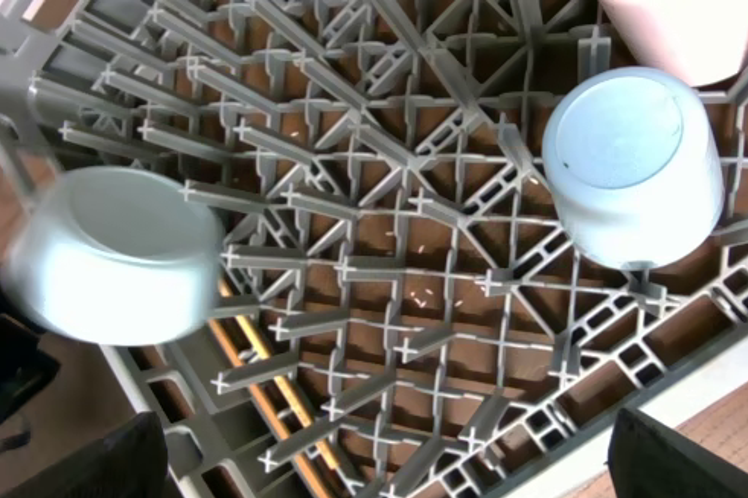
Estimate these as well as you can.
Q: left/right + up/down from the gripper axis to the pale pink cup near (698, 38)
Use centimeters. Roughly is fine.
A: right 13, up 7
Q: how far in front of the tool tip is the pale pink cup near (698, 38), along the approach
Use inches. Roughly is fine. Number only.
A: 7
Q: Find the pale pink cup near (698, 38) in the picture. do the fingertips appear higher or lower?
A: lower
